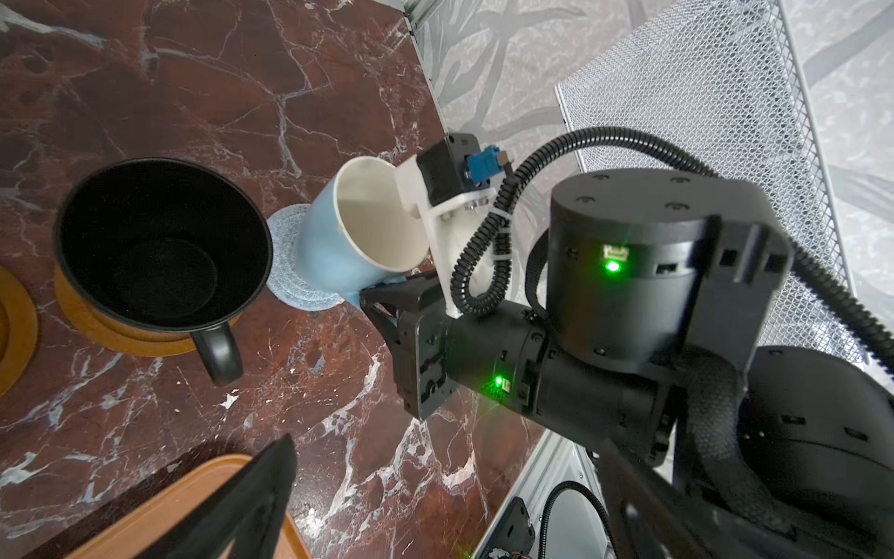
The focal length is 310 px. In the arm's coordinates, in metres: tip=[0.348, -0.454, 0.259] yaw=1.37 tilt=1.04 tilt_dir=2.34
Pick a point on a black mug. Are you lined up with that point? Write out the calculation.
Black mug: at (165, 245)
Where the gripper would land if lowered vertically: (239, 418)
Gap right in the picture ≈ -0.072 m
Gap up in the picture ≈ 0.118 m
Picture right, in the arm's axes = (cos(yaw), sin(yaw)) = (cos(1.37), sin(1.37)) = (0.199, 0.980)
Picture up, in the arm's axes = (-sin(yaw), cos(yaw)) = (-0.980, 0.199)
Move = gap right * picture right + gap up * picture up = -0.072 * (0.199, 0.980) + 0.118 * (-0.980, 0.199) = (-0.130, -0.047) m
New position = tip + move = (0.348, -0.454) + (-0.130, -0.047) = (0.218, -0.501) m
Distance to move = sqrt((-0.130)^2 + (-0.047)^2) = 0.138 m
Lined up (within 0.02 m)? 0.138 >= 0.02, so no
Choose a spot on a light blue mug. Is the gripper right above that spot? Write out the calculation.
Light blue mug: at (342, 251)
Where the gripper would land if lowered vertically: (239, 418)
Gap right in the picture ≈ 0.014 m
Gap up in the picture ≈ 0.102 m
Picture right, in the arm's axes = (cos(yaw), sin(yaw)) = (cos(1.37), sin(1.37)) = (0.199, 0.980)
Picture up, in the arm's axes = (-sin(yaw), cos(yaw)) = (-0.980, 0.199)
Move = gap right * picture right + gap up * picture up = 0.014 * (0.199, 0.980) + 0.102 * (-0.980, 0.199) = (-0.097, 0.034) m
New position = tip + move = (0.348, -0.454) + (-0.097, 0.034) = (0.251, -0.420) m
Distance to move = sqrt((-0.097)^2 + 0.034^2) = 0.103 m
Lined up (within 0.02 m)? 0.103 >= 0.02, so no
